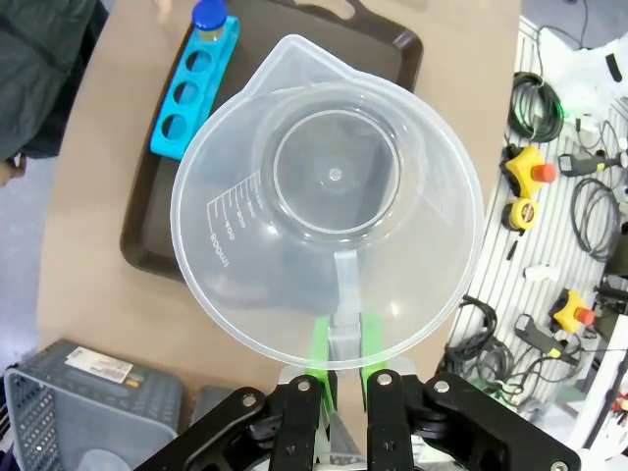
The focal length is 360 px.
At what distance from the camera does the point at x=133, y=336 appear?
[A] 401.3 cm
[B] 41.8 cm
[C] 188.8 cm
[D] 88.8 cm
[B] 41.8 cm
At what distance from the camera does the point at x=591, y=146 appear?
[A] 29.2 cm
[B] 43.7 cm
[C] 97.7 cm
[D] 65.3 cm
[D] 65.3 cm
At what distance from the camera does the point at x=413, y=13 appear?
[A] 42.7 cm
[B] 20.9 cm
[A] 42.7 cm
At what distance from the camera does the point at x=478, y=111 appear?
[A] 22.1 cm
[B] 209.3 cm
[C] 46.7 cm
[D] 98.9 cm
[C] 46.7 cm
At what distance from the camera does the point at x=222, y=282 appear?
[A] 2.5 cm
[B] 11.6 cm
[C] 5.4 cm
[B] 11.6 cm
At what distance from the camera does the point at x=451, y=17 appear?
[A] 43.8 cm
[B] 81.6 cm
[A] 43.8 cm
